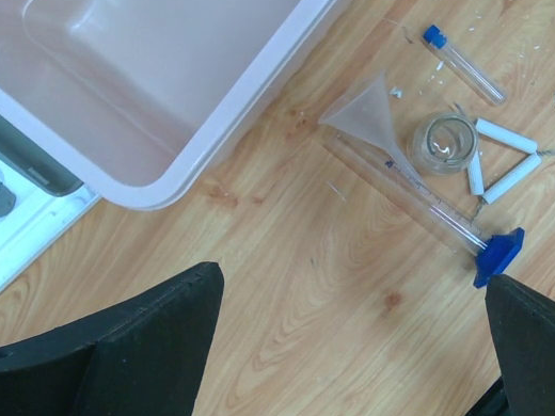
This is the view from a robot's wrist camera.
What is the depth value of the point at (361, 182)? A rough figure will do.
Around 0.38 meters.
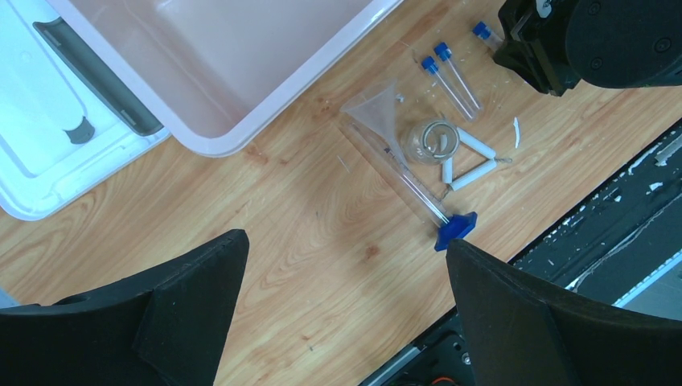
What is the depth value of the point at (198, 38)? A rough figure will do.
Around 0.36 meters.
